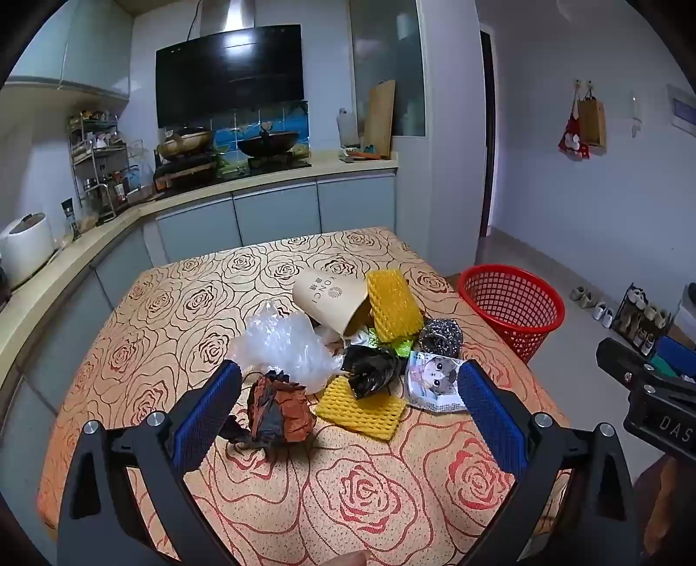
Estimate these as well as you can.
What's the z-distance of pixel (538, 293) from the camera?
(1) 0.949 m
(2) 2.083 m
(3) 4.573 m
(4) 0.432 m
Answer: (4) 0.432 m
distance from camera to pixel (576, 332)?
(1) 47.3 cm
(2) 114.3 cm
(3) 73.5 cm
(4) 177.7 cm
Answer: (2) 114.3 cm
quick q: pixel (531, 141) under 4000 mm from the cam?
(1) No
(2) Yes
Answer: (2) Yes
